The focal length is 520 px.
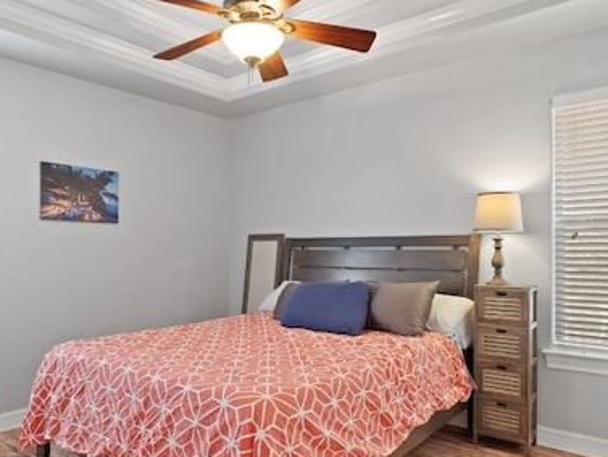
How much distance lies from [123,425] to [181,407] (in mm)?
389

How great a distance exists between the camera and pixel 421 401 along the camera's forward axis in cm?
282

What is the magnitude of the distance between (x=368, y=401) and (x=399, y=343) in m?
0.67

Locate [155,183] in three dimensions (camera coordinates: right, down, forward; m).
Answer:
(-1.32, -0.40, 4.48)

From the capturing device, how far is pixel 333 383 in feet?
7.35

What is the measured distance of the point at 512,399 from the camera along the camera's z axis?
326cm

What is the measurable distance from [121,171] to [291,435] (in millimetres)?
2979

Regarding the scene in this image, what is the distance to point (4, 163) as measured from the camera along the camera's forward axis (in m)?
3.43

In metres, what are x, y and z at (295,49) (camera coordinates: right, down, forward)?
(-0.07, -1.34, 3.90)

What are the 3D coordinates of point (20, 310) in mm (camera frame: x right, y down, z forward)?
(-2019, 584, 3503)

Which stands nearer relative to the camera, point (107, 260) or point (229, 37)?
point (229, 37)

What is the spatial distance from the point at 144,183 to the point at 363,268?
6.57 ft

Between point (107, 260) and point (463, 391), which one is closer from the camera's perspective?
point (463, 391)

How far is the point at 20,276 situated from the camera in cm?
351

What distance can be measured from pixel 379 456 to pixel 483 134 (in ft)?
7.75

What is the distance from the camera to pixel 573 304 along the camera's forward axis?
11.1 ft

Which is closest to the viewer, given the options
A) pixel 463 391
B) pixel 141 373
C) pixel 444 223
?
pixel 141 373

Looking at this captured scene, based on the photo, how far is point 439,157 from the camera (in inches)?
155

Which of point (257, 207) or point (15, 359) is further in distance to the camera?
point (257, 207)

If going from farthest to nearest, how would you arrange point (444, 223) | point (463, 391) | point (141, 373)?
point (444, 223) > point (463, 391) > point (141, 373)

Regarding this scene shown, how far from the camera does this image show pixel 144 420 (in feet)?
7.02

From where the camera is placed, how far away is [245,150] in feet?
16.9

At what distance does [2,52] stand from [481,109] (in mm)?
3304
